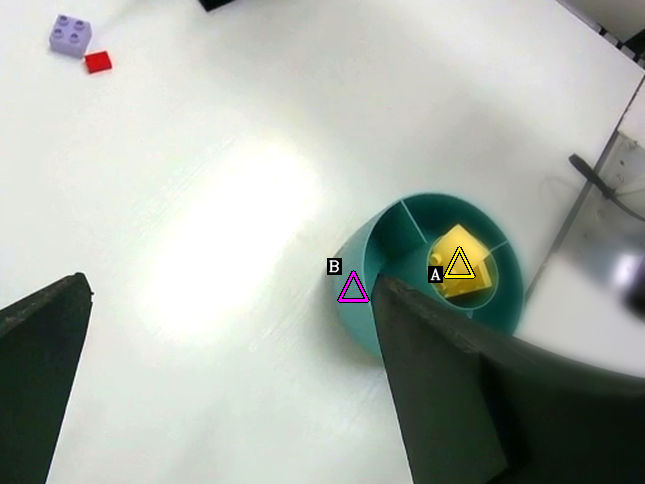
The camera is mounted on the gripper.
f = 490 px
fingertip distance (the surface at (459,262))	27.6 centimeters
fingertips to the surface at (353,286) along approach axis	14.2 centimeters
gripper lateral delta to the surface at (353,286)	9.3 centimeters to the right
